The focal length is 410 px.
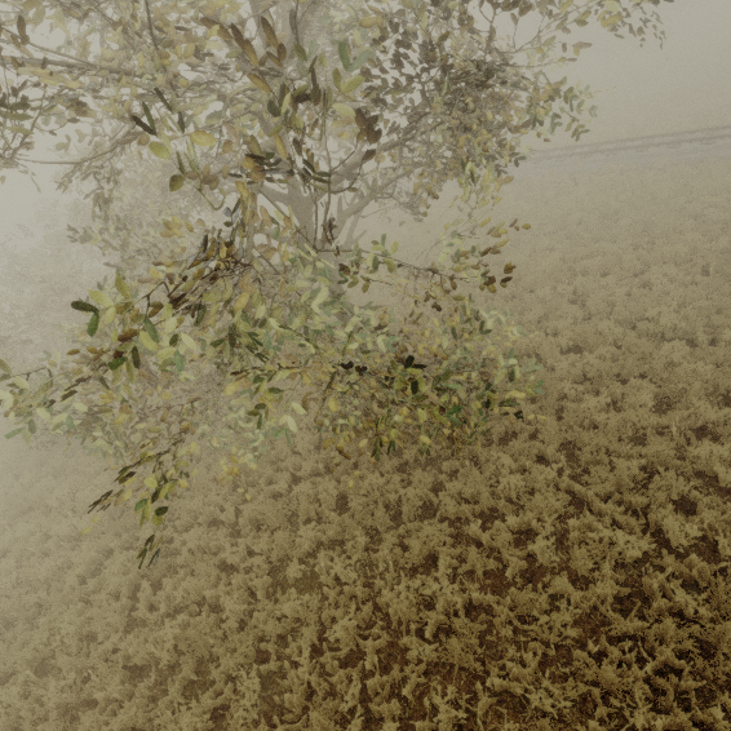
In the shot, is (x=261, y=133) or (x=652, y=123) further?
(x=652, y=123)

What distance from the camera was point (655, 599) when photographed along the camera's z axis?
6304 mm

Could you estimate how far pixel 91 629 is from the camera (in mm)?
7922

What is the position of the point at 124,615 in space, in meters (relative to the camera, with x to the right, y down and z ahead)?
(-4.78, 4.94, 8.06)

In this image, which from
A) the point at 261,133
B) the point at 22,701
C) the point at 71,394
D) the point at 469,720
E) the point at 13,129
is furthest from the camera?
the point at 22,701

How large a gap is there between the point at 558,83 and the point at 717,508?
708 cm

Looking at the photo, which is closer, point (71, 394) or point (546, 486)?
point (71, 394)

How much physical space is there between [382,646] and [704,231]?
1526cm

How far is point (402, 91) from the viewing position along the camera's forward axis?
17.6 feet

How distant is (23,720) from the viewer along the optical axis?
6.98m

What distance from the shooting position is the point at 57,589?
28.0 feet

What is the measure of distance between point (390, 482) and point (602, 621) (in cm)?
408

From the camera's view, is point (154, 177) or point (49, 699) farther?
point (154, 177)

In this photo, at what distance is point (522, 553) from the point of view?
7124 millimetres

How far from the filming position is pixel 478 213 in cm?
2043

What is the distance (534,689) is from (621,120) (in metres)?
32.3

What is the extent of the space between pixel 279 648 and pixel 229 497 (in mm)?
3614

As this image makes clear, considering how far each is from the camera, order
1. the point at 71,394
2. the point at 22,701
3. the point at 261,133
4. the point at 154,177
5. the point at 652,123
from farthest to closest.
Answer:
1. the point at 652,123
2. the point at 154,177
3. the point at 22,701
4. the point at 261,133
5. the point at 71,394

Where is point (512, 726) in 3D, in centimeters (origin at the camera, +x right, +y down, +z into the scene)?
(190, 471, 558)

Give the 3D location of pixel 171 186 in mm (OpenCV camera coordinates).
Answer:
(-1365, -1252, 2807)

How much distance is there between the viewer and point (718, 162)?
56.5 ft

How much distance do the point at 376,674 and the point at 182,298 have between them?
238 inches
